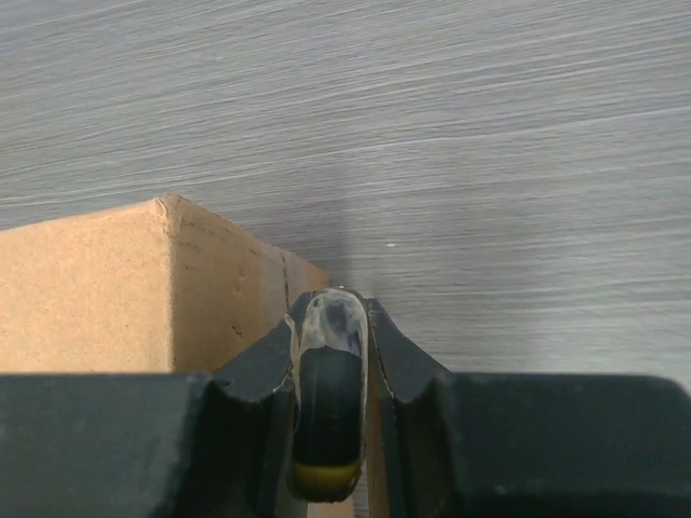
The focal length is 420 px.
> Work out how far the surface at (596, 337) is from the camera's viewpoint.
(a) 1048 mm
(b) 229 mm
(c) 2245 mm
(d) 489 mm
(b) 229 mm
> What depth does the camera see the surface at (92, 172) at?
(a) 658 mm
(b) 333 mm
(b) 333 mm
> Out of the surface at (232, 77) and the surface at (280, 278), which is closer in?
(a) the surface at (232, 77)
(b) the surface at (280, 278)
(b) the surface at (280, 278)
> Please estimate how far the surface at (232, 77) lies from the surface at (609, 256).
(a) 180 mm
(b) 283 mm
(b) 283 mm
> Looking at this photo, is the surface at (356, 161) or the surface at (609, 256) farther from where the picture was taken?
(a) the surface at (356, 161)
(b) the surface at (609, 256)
(a) the surface at (356, 161)
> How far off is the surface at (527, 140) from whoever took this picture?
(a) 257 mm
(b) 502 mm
(a) 257 mm
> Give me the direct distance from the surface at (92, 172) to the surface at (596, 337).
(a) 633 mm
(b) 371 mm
(b) 371 mm
